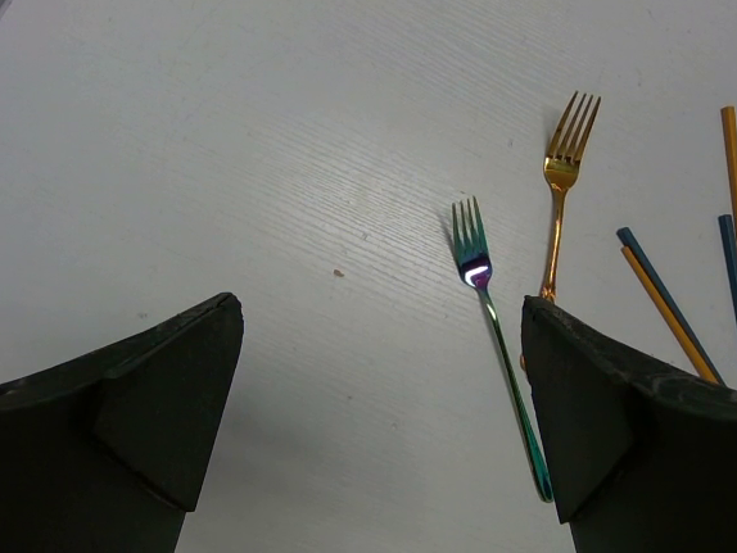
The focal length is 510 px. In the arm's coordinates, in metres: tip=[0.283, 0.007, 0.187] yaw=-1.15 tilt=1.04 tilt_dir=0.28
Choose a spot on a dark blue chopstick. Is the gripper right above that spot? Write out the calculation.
Dark blue chopstick: pixel (724, 222)
Spot straight below the gripper: (326, 312)
Offset right in the picture ≈ 0.300 m
Offset up in the picture ≈ 0.067 m
Picture right, in the arm's axes = (cos(yaw), sin(yaw)) = (cos(-1.15), sin(-1.15)) = (0.408, -0.913)
Picture up, in the arm's axes = (-sin(yaw), cos(yaw)) = (0.913, 0.408)
Move = offset right × picture right + offset up × picture up = 0.300 × (0.408, -0.913) + 0.067 × (0.913, 0.408) = (0.184, -0.247) m
Target = tip + move = (0.283, 0.007) + (0.184, -0.247) = (0.467, -0.240) m
Length of the move = √(0.184² + (-0.247)²) = 0.308 m
Lined up (within 0.02 m)? 0.308 ≥ 0.02, so no
